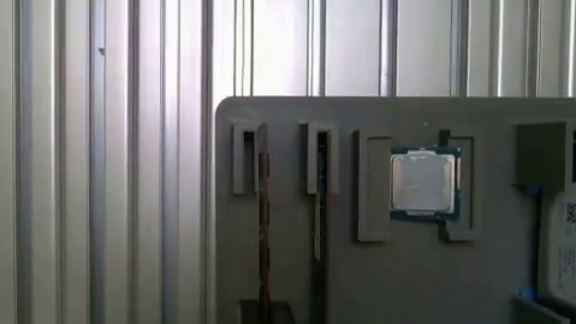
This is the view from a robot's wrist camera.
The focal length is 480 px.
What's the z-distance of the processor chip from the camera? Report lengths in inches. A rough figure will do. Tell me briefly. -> Its depth is about 10 inches.
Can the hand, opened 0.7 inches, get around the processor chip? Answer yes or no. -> No
